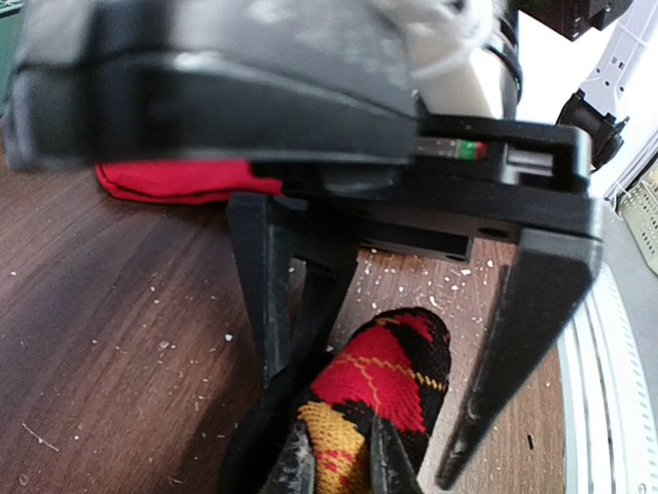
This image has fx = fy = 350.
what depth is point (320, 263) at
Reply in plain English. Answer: The distance between the lens and point (320, 263) is 5.1 in.
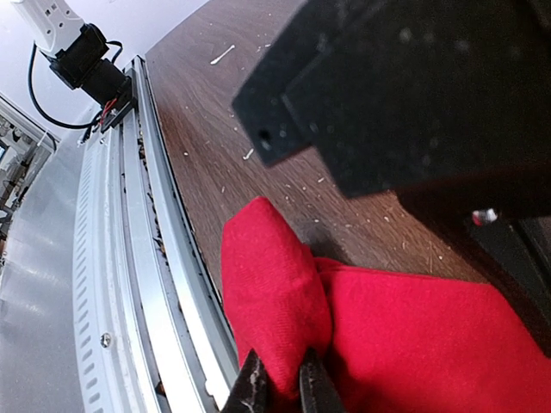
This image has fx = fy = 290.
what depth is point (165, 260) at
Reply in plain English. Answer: The distance between the lens and point (165, 260) is 6.7 in.
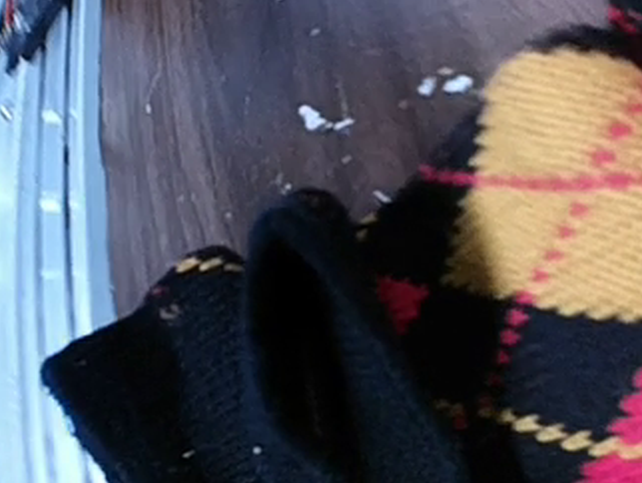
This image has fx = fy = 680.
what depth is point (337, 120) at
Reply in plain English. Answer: The distance between the lens and point (337, 120) is 5.3 in.
